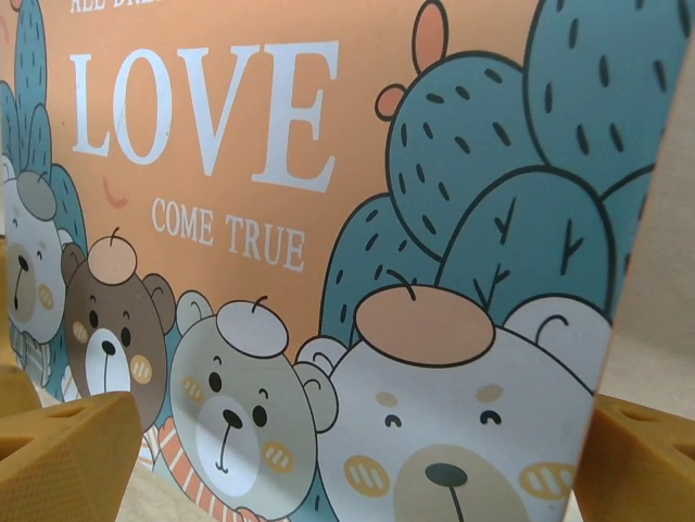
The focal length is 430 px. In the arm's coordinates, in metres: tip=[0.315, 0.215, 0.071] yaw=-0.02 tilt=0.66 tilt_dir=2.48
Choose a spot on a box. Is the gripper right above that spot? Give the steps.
Box: at (326, 250)
Spot straight below the gripper: (353, 421)
Gap right in the picture ≈ 0.009 m (measured parallel to the ground, though from here the point appears left of the landing spot)
Gap up in the picture ≈ 0.039 m
Picture right, in the arm's axes = (cos(yaw), sin(yaw)) = (cos(-0.02), sin(-0.02)) = (1.000, -0.020)
Picture up, in the arm's axes = (-sin(yaw), cos(yaw)) = (0.020, 1.000)
Move = gap right × picture right + gap up × picture up = 0.009 × (1.000, -0.020) + 0.039 × (0.020, 1.000) = (0.010, 0.039) m
Target = tip + move = (0.315, 0.215) + (0.010, 0.039) = (0.325, 0.254) m
Distance to move = √(0.010² + 0.039²) = 0.040 m
Lined up (within 0.02 m)? 0.040 ≥ 0.02, so no
